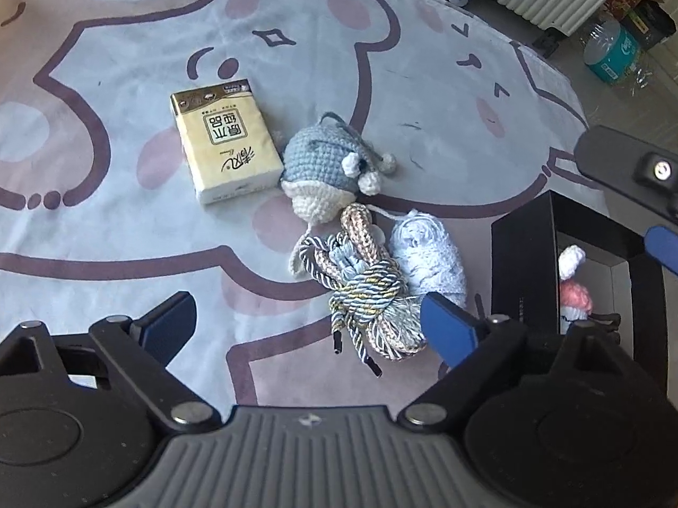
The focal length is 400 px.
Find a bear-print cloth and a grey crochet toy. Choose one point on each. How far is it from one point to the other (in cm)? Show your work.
Bear-print cloth: at (40, 185), depth ≈ 21.6 cm
Grey crochet toy: at (329, 164), depth ≈ 22.8 cm
Gap across the image ≈ 18.7 cm
Depth gap = 22.8 − 21.6 = 1.2 cm
Total distance = √(gap across the image² + depth gap²) = √(18.7² + 1.2²) = 18.7 cm
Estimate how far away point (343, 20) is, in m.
0.349
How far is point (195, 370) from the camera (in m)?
0.204
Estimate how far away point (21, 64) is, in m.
0.243
